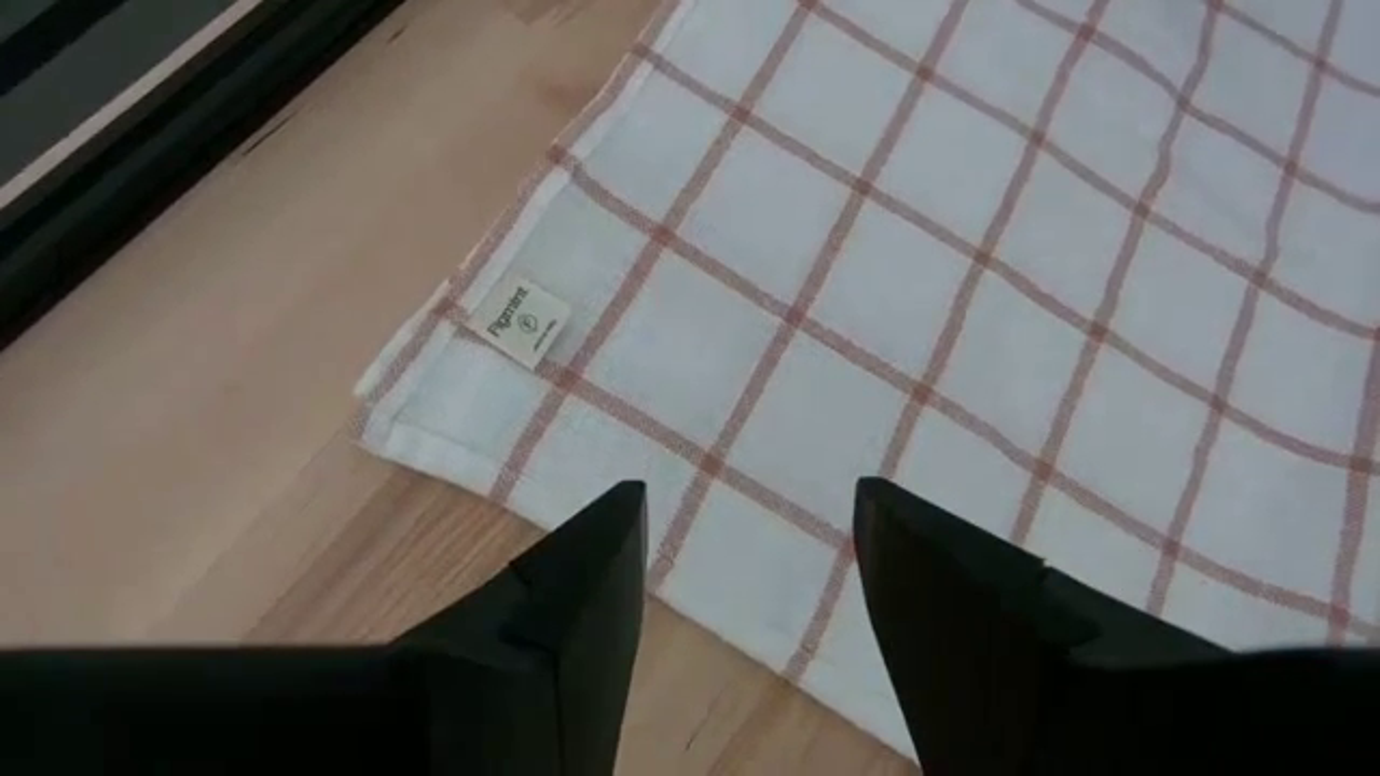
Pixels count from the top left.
If the gripper fingers can only open to 60 millimetres, is the small white tag too wide to fit between them? (yes/no)
=> No
In terms of the image's left and right, which way does the small white tag go to reach the towel at (941, 244)?
=> Right
